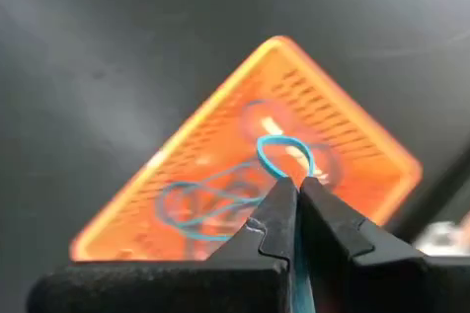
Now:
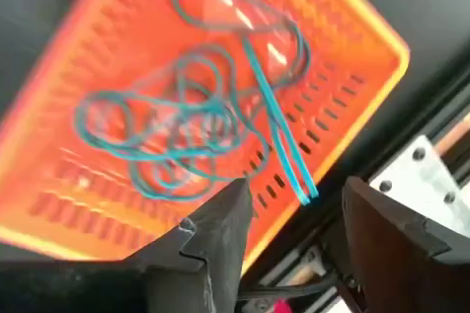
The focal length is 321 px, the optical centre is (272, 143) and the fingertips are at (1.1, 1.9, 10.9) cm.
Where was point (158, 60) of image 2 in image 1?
[224, 165]
